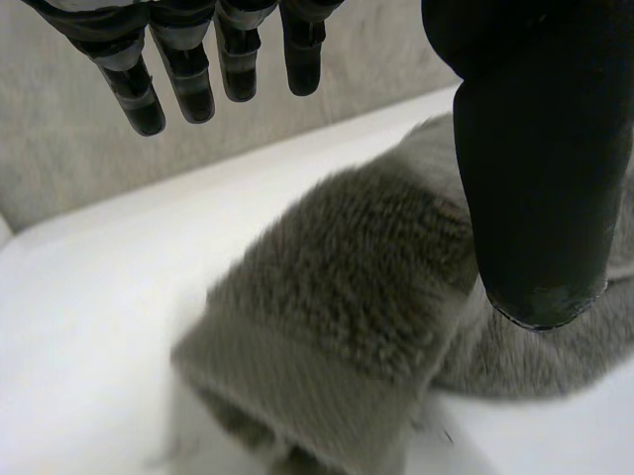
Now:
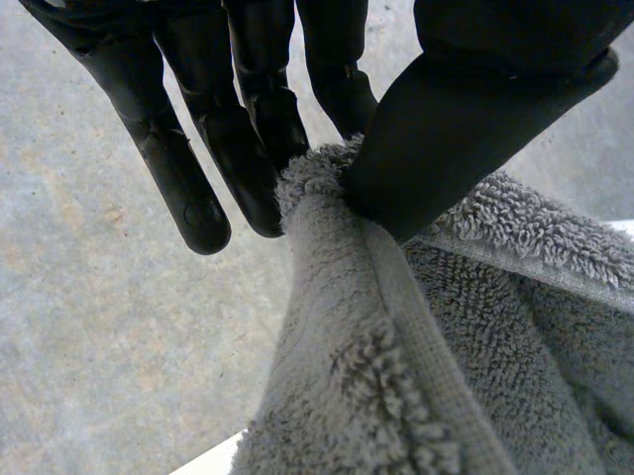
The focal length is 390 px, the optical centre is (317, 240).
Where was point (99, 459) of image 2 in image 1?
[82, 158]
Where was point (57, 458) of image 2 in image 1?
[42, 147]
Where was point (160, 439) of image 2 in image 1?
[141, 153]
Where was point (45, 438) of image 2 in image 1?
[27, 125]
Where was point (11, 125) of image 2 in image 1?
out of view
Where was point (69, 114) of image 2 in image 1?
out of view
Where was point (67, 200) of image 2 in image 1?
out of view
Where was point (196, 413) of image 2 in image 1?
[176, 136]
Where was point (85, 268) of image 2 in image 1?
out of view
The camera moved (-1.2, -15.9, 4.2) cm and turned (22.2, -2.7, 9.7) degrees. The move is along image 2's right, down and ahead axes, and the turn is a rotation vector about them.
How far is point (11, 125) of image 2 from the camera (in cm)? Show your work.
Same point in image 1: out of view, so can't triangulate
Estimated depth ≈ 56.3 cm
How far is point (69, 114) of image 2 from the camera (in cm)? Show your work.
Same point in image 1: out of view, so can't triangulate
Estimated depth ≈ 58.7 cm
